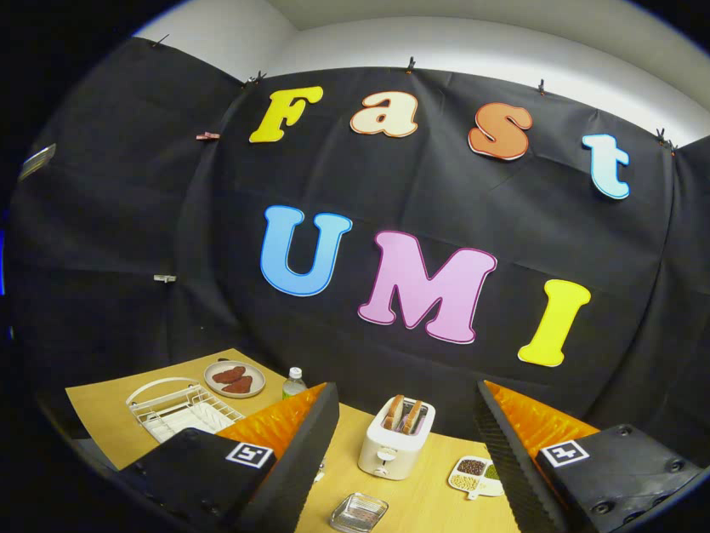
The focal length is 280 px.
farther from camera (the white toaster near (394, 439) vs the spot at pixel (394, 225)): the spot at pixel (394, 225)
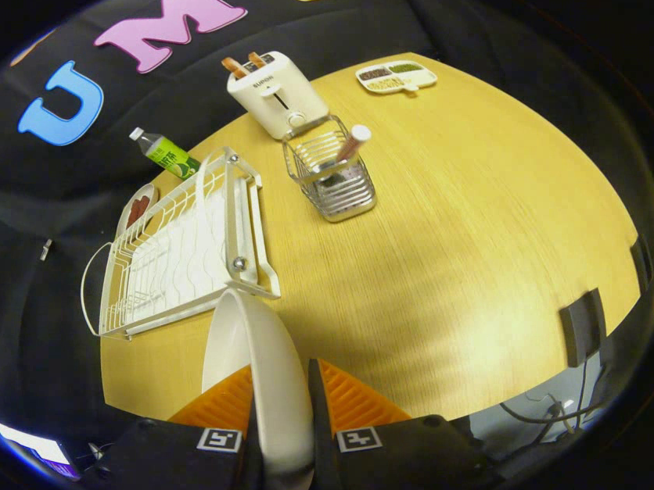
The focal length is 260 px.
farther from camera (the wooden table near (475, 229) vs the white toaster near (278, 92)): the white toaster
